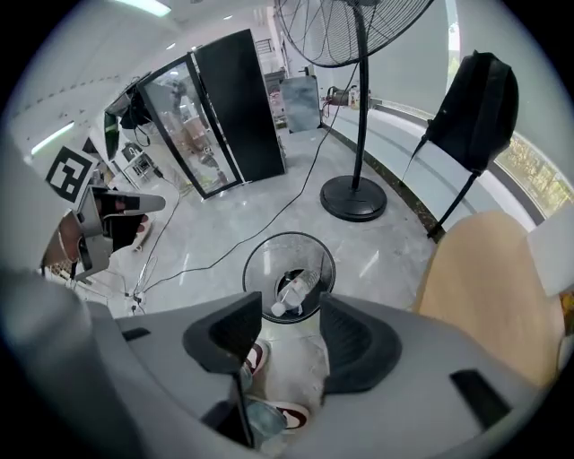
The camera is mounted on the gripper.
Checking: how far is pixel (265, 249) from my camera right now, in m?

approx. 0.399 metres

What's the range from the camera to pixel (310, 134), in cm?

approx. 169.2 centimetres

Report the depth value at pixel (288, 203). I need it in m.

approx. 0.856 metres

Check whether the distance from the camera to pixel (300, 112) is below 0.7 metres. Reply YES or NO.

NO

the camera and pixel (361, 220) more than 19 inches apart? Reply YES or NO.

YES

